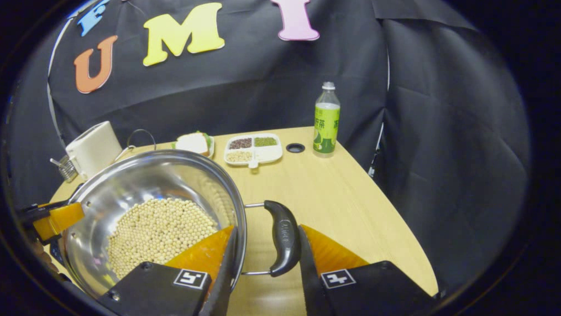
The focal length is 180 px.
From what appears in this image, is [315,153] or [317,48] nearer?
[315,153]

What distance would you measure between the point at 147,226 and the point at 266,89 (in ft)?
2.22

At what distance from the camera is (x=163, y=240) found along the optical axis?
0.17 meters

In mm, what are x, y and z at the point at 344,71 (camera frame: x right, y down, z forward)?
(299, -443, 689)

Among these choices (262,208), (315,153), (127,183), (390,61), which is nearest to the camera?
(127,183)

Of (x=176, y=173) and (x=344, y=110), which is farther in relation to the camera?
(x=344, y=110)

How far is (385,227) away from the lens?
0.853 feet

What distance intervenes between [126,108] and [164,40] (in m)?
0.39

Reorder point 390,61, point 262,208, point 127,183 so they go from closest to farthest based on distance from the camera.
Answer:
point 127,183
point 262,208
point 390,61

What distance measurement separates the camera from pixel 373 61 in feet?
2.17

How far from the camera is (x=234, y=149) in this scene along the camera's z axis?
0.52 metres

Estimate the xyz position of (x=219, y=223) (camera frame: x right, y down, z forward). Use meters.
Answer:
(-0.073, 0.092, 0.196)

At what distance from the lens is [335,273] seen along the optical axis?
6.9 cm

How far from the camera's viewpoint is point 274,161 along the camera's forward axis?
1.542ft

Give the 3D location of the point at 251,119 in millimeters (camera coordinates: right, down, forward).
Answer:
(-121, -189, 742)

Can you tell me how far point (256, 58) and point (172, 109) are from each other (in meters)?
0.43

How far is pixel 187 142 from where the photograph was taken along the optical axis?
502mm

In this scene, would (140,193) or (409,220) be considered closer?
(140,193)

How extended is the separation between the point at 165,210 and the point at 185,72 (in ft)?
2.11

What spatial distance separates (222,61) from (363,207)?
725 millimetres

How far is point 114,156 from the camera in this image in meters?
0.48

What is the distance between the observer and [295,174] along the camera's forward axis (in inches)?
16.53

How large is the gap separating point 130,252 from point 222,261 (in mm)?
186
